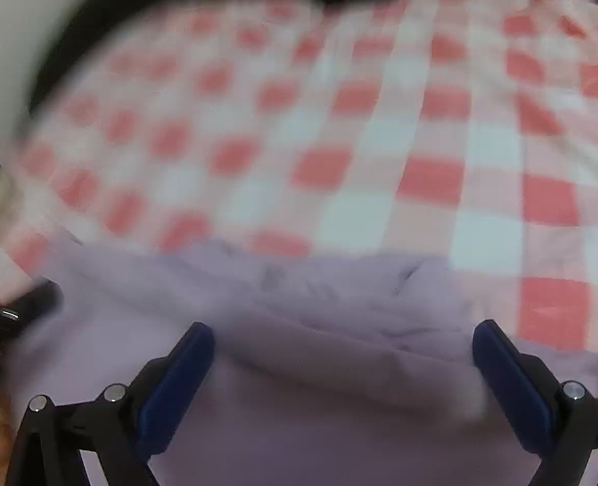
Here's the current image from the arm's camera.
(1) Report the depth value at the surface at [130, 71].
Solution: 16.3 in
(2) Need to know if the surface at [133, 37] is further from the camera than the surface at [521, 281].
Solution: Yes
(3) Tell me the distance between the camera and the surface at [238, 238].
Solution: 9.9 in
(4) Give the depth of the surface at [298, 51] relative to the camera.
Solution: 16.5 in
(5) What is the distance between the camera and the surface at [150, 245]?
Solution: 11.5 in
(6) I need to know if the surface at [336, 51] is closer than 27 in to the camera.
Solution: Yes
